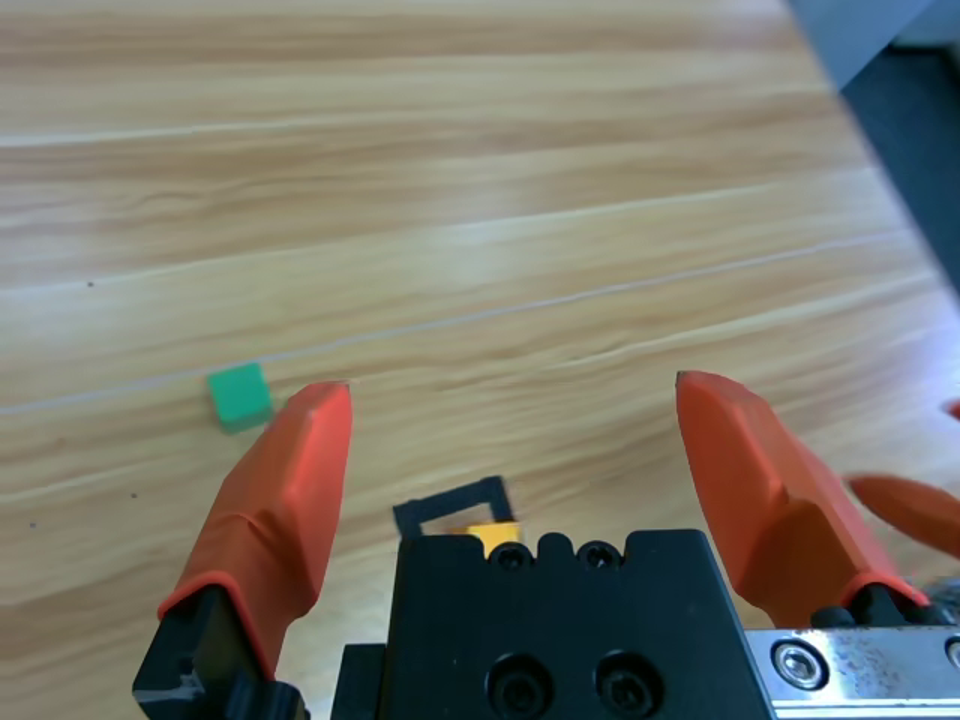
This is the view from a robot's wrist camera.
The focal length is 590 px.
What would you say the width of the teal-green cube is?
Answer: The teal-green cube is approximately 4.1 cm in width.
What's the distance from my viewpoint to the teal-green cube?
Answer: In this image, the depth of the teal-green cube is roughly 45.8 cm.
